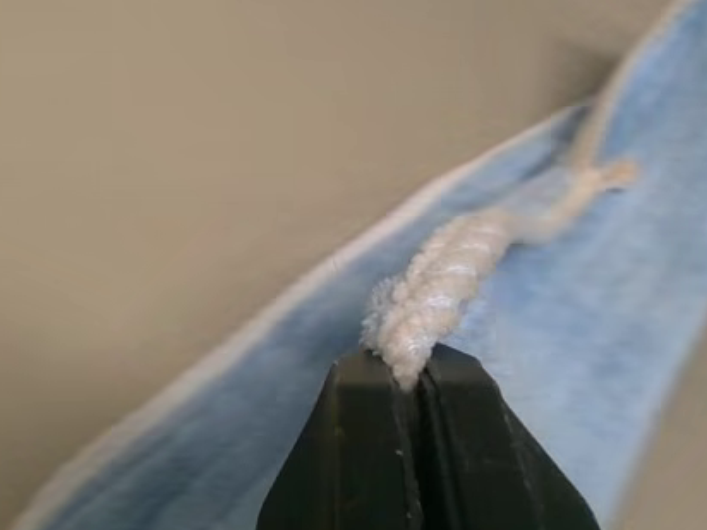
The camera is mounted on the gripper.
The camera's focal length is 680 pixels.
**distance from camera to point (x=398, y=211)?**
0.243 metres

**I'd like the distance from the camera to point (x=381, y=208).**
0.256 metres

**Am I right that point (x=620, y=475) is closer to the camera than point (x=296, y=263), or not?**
yes

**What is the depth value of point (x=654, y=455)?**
0.202 metres

